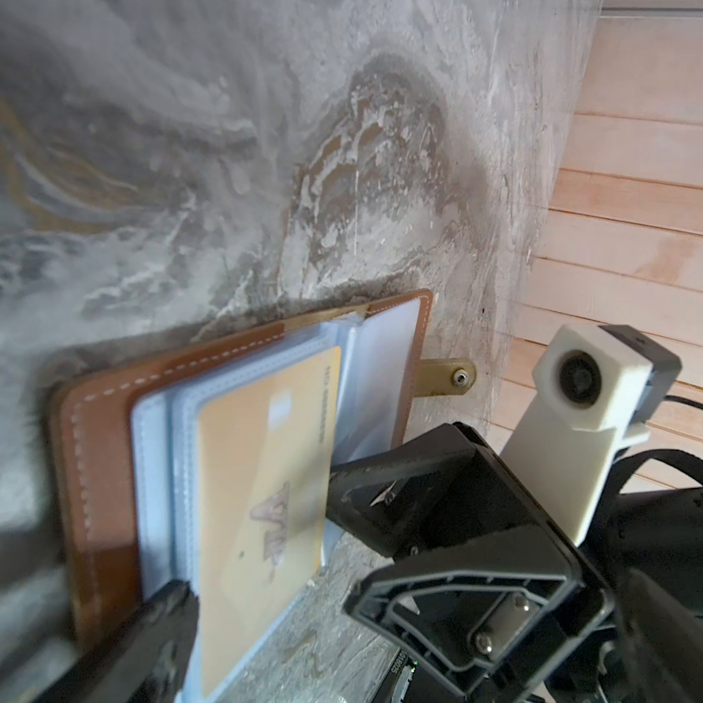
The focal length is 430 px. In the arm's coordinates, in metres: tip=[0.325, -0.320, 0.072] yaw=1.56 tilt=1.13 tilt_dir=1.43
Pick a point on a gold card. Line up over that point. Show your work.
Gold card: at (264, 427)
Going straight down, the gripper lands at: (237, 521)
Error right in the picture ≈ 0.014 m
Error up in the picture ≈ 0.018 m
Picture right, in the arm's axes = (cos(yaw), sin(yaw)) = (cos(1.56), sin(1.56)) = (0.011, 1.000)
Picture up, in the arm's axes = (-sin(yaw), cos(yaw)) = (-1.000, 0.011)
Move = error right × picture right + error up × picture up = 0.014 × (0.011, 1.000) + 0.018 × (-1.000, 0.011) = (-0.018, 0.014) m
Goal = tip + move = (0.325, -0.320) + (-0.018, 0.014) = (0.307, -0.306) m
Length of the move = √((-0.018)² + 0.014²) = 0.023 m
Lined up already (within 0.02 m)? 0.023 ≥ 0.02, so no
